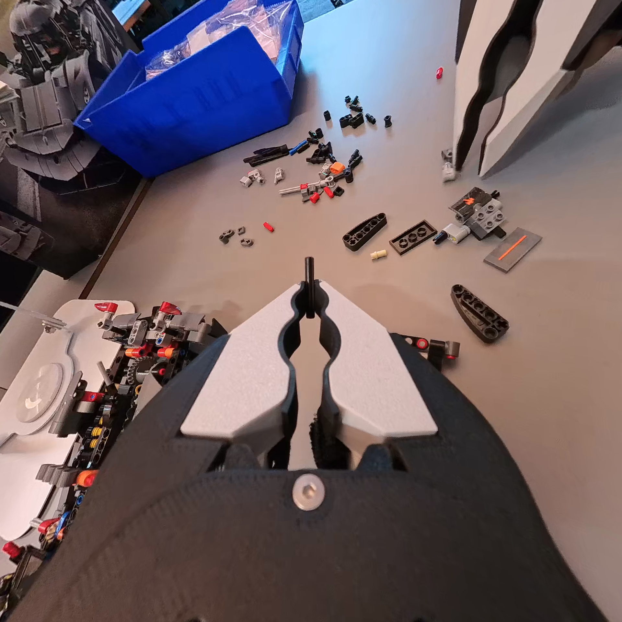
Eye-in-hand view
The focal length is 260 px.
Query: Tell me the distance from the camera to the point at (x=436, y=441).
Options: 1.7 centimeters | 3.2 centimeters | 6.2 centimeters | 0.9 centimeters
Result: 6.2 centimeters
Query: Tell me the distance from the camera to the thin black axle seen at (x=309, y=273).
Options: 28.3 centimeters | 59.0 centimeters | 6.5 centimeters | 13.6 centimeters
Result: 13.6 centimeters
Query: Tell me the distance from the camera to the large part-built lego model seen at (x=141, y=353).
Options: 23.2 centimeters | 36.7 centimeters
Result: 23.2 centimeters
Query: Tell me the distance from the camera to the blue bin seen at (x=201, y=94).
Options: 59.1 centimeters | 31.3 centimeters
Result: 31.3 centimeters
Query: Tell me the distance from the camera to the point at (x=418, y=179).
Options: 22.8 centimeters | 13.2 centimeters
Result: 22.8 centimeters
Query: Tell me the distance from the camera to the point at (x=536, y=134).
Options: 20.3 centimeters | 40.8 centimeters
Result: 20.3 centimeters
Query: Which object, the point at (x=597, y=507) or the point at (x=182, y=373), has more distance to the camera?
Options: the point at (x=597, y=507) | the point at (x=182, y=373)
Result: the point at (x=597, y=507)
